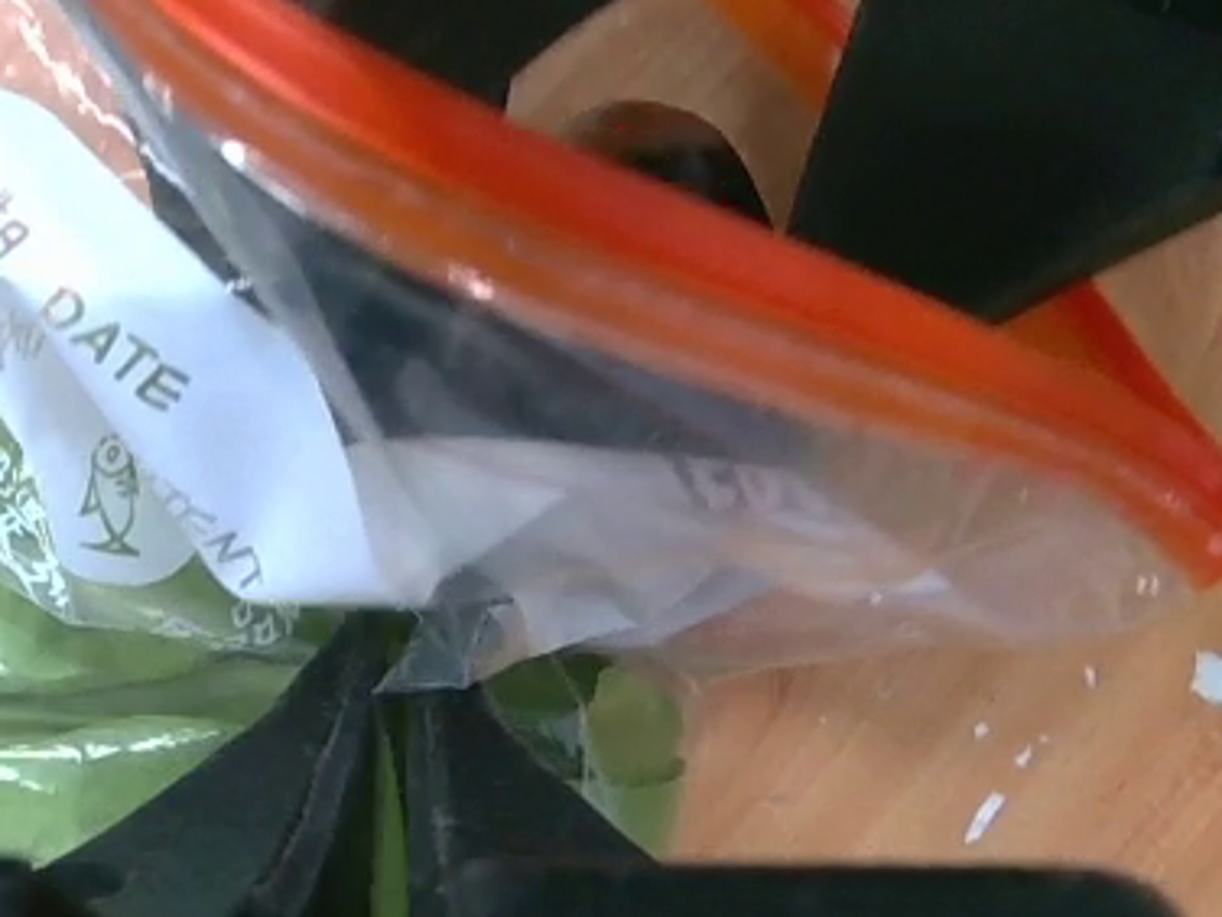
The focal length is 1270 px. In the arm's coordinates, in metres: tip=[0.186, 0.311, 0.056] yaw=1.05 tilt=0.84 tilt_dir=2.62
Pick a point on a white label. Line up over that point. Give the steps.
White label: at (170, 421)
Where the gripper would land: (411, 607)
Error right in the picture ≈ -0.014 m
Error up in the picture ≈ 0.026 m
Picture right, in the arm's axes = (cos(yaw), sin(yaw)) = (cos(1.05), sin(1.05)) = (0.498, 0.867)
Picture up, in the arm's axes = (-sin(yaw), cos(yaw)) = (-0.867, 0.498)
Move = error right × picture right + error up × picture up = -0.014 × (0.498, 0.867) + 0.026 × (-0.867, 0.498) = (-0.030, 0.001) m
Target = tip + move = (0.186, 0.311) + (-0.030, 0.001) = (0.156, 0.312) m
Length of the move = √((-0.030)² + 0.001²) = 0.030 m
Lined up before moving (within 0.02 m)? 0.030 ≥ 0.02, so no
